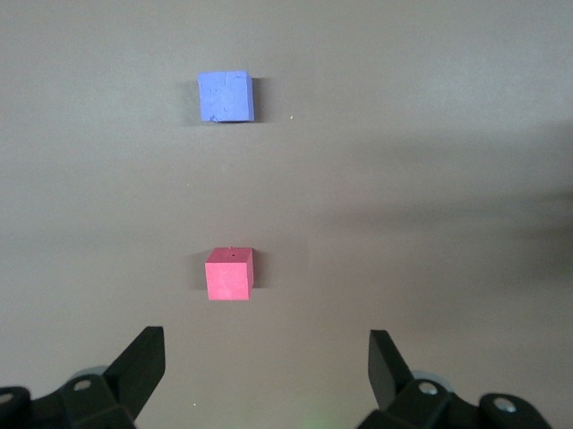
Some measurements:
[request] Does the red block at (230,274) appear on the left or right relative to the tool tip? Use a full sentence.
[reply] For alignment with the red block at (230,274), the direction of travel is left.
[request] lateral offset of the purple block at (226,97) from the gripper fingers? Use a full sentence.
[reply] Seen from the wrist camera, the purple block at (226,97) is offset from the fingertips by 69 mm left.
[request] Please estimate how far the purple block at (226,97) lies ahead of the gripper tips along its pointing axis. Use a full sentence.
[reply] Only counting the approach direction, the purple block at (226,97) is forward of the fingertip plane by 285 mm.
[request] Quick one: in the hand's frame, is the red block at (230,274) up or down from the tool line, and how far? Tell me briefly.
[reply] Shift 47 mm down.
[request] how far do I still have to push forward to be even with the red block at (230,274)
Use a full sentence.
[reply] Ignoring sideways offset, the red block at (230,274) is ahead of the fingertips along the gripper's pointing direction by 328 mm.
